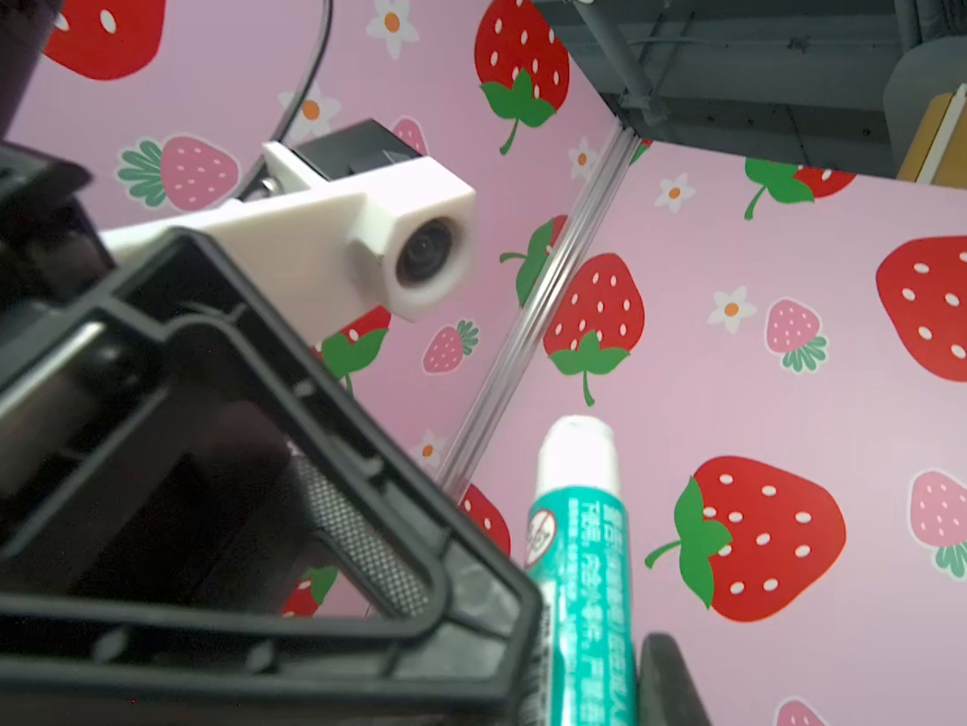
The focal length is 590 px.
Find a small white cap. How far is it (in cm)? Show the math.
Pixel: (580, 450)
Edge pixels: (539, 456), (617, 455)
Apparent size = sqrt((617 - 539)**2 + (456 - 455)**2) = 78 px
True size ~ 1.6 cm
Distance from the camera = focal length * true size / apparent size = 590 * 1.6 / 78 = 12.1 cm
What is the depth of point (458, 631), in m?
0.09
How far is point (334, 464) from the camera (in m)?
0.10
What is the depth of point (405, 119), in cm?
65.4
